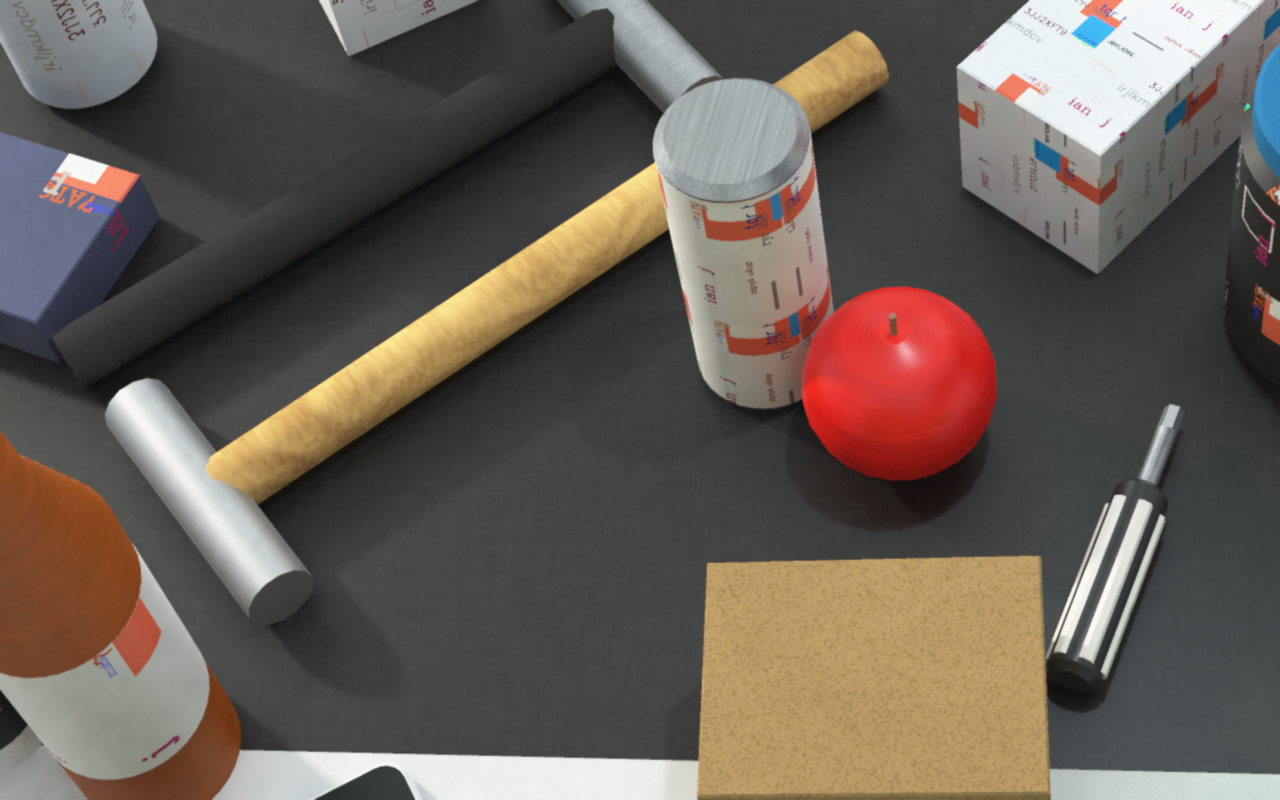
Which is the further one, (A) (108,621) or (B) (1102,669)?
(B) (1102,669)

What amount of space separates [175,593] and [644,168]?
9.95 inches

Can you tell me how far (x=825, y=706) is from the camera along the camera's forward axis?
2.524 ft

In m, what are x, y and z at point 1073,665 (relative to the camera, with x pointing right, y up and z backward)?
(0.145, -0.089, -0.818)

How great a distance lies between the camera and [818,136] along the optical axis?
982 mm

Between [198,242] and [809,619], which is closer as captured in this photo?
[809,619]

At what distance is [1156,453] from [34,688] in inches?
15.41

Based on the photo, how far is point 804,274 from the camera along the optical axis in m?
0.852

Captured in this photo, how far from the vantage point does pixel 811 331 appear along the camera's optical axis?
2.889 ft

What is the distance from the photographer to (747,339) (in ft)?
2.859

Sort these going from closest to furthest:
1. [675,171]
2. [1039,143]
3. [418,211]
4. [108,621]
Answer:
[108,621] → [675,171] → [1039,143] → [418,211]

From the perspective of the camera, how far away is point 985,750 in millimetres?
753

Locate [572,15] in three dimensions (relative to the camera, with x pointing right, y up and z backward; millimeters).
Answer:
(-28, 161, -1022)

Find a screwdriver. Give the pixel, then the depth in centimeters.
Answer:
(1113, 570), 83.3 centimeters

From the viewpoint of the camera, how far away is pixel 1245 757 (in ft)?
2.661

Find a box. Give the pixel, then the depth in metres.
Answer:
[874,680], 0.772 metres

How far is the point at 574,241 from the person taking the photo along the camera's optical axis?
3.079 feet

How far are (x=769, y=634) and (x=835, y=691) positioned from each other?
0.098ft

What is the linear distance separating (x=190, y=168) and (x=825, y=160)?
0.871 ft
